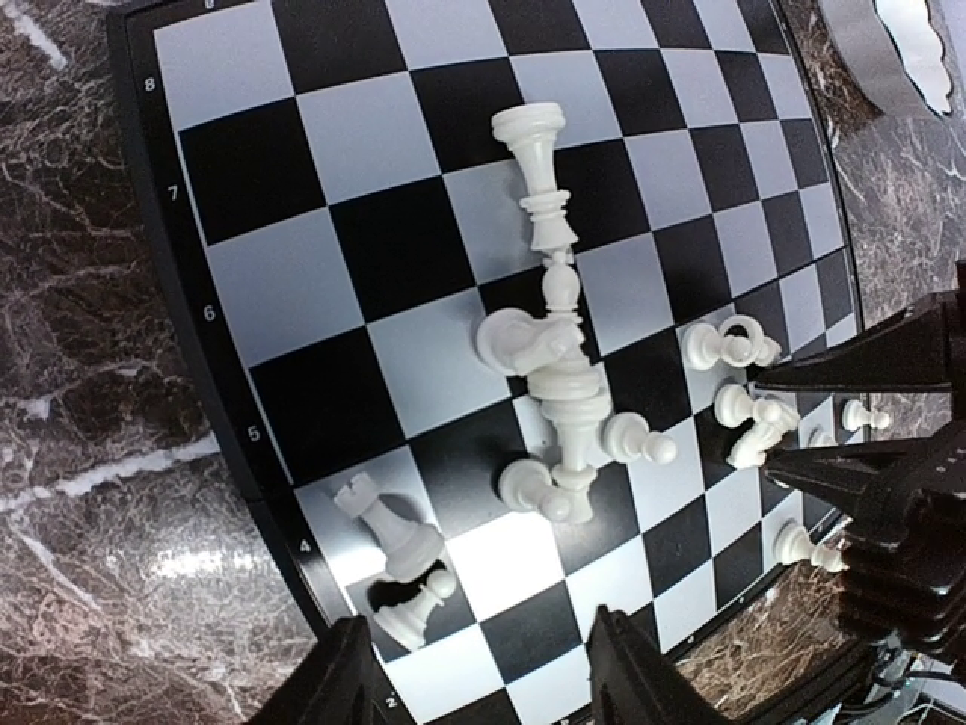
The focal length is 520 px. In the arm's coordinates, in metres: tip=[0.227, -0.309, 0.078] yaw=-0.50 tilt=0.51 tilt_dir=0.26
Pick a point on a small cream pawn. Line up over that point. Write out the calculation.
Small cream pawn: pixel (628, 438)
Going straight down, the gripper lands at: (432, 572)
Offset right in the image ≈ 0.063 m
Offset up in the image ≈ 0.026 m
Image right, in the arm's axes = (cos(yaw), sin(yaw)) = (cos(-0.50), sin(-0.50)) = (0.878, -0.479)
Image up, in the arm's axes = (-sin(yaw), cos(yaw)) = (0.479, 0.878)
Move = offset right × image right + offset up × image up = 0.063 × (0.878, -0.479) + 0.026 × (0.479, 0.878) = (0.068, -0.007) m
Target = tip + move = (0.227, -0.309) + (0.068, -0.007) = (0.295, -0.316) m
Length of the move = √(0.068² + (-0.007)²) = 0.068 m
Lined up before the move (within 0.02 m)? 0.068 ≥ 0.02, so no
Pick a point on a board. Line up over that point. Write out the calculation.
Board: pixel (329, 189)
Going straight down, the gripper lands at: (432, 572)
Offset right in the image ≈ -0.020 m
Offset up in the image ≈ 0.096 m
Image right, in the arm's axes = (cos(yaw), sin(yaw)) = (cos(-0.50), sin(-0.50)) = (0.878, -0.479)
Image up, in the arm's axes = (-sin(yaw), cos(yaw)) = (0.479, 0.878)
Move = offset right × image right + offset up × image up = -0.020 × (0.878, -0.479) + 0.096 × (0.479, 0.878) = (0.028, 0.094) m
Target = tip + move = (0.227, -0.309) + (0.028, 0.094) = (0.255, -0.215) m
Length of the move = √(0.028² + 0.094²) = 0.098 m
Lined up before the move (within 0.02 m)? 0.098 ≥ 0.02, so no
